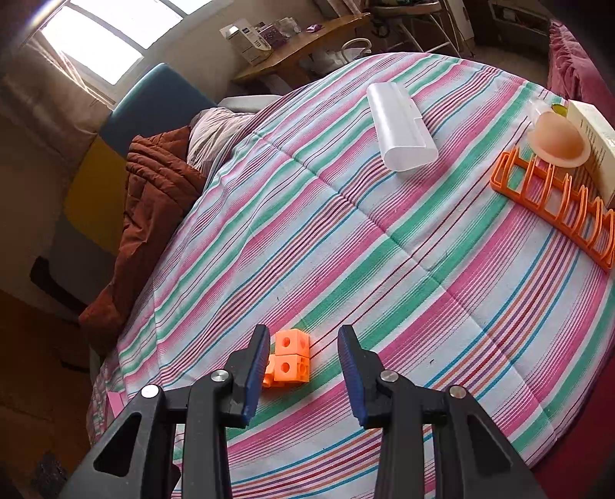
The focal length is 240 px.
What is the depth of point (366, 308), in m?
0.168
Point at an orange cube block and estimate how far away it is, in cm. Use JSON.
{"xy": [293, 342], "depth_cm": 16.8}
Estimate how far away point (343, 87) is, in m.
0.307
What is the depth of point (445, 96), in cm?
19.4
